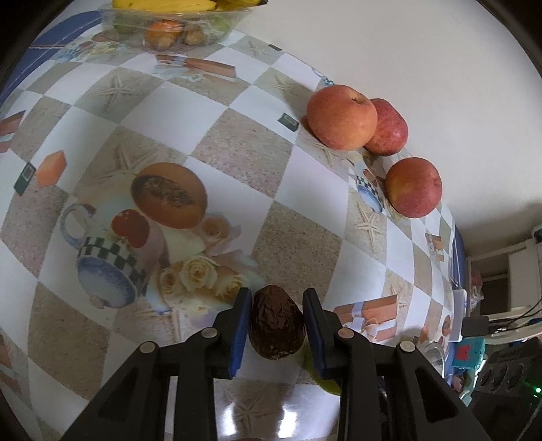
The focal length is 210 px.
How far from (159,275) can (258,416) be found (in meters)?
0.123

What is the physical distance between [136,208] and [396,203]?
0.260m

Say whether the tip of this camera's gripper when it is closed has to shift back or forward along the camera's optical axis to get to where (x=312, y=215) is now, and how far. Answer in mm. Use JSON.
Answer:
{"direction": "forward", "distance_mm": 30}

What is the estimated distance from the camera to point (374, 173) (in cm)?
23.4

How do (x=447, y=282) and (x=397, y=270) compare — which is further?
(x=447, y=282)

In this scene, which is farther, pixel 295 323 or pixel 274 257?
pixel 274 257

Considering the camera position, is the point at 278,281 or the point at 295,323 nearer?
the point at 295,323

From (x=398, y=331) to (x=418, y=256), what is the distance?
107 millimetres

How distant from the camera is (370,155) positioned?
0.242m

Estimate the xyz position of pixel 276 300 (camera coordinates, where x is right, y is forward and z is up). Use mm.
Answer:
(1, 112, -34)

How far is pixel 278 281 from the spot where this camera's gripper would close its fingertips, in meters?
0.012

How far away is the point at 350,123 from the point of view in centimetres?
15.7

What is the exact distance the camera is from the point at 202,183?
128 millimetres

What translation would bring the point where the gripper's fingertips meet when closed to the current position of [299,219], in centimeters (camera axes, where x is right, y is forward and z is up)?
(1.9, 2.4, 4.9)

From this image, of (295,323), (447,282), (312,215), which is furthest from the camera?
(447,282)

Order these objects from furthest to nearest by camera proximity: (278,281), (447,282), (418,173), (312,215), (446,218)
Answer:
1. (446,218)
2. (447,282)
3. (418,173)
4. (312,215)
5. (278,281)

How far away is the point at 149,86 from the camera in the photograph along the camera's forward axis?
0.119 metres

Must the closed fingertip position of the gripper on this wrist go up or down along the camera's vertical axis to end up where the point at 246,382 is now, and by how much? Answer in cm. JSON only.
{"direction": "down", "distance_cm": 6.2}

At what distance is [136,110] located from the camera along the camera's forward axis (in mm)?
112

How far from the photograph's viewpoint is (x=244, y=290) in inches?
4.51

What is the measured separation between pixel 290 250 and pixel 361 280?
0.253 feet

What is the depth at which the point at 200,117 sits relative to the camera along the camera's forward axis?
135 millimetres

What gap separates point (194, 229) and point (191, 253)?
1.5cm

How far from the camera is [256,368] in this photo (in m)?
0.121

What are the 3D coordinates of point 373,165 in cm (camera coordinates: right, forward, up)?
(12.9, 23.9, 9.5)

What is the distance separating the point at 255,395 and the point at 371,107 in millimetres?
265

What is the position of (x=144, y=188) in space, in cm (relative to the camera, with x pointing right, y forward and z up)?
(-8.2, 11.1, 3.1)
